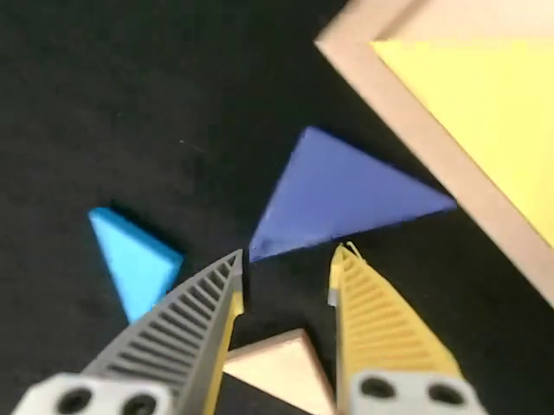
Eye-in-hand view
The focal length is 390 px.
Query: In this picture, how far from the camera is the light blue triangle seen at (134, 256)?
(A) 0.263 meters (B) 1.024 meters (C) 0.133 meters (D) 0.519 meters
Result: C
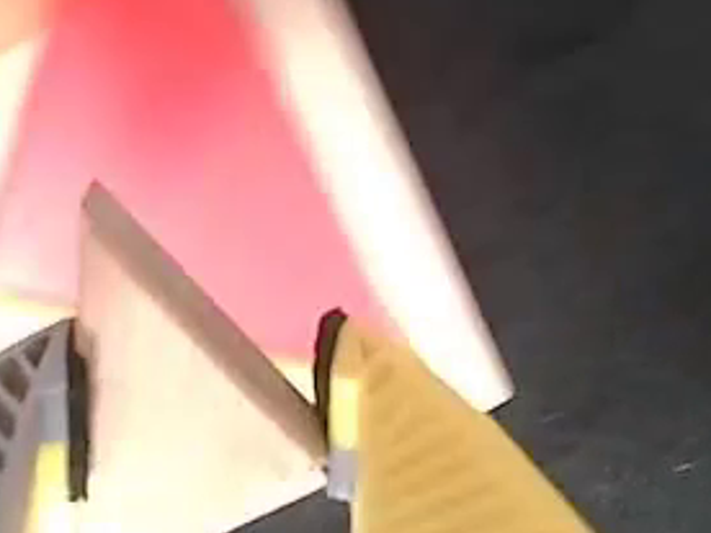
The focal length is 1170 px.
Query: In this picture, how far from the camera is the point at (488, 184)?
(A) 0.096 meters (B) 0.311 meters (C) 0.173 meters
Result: C
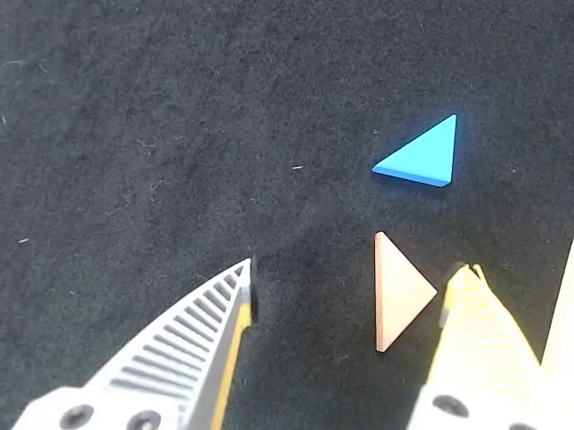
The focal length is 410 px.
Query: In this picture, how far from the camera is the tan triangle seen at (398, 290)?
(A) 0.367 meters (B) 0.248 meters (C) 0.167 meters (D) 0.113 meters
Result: C
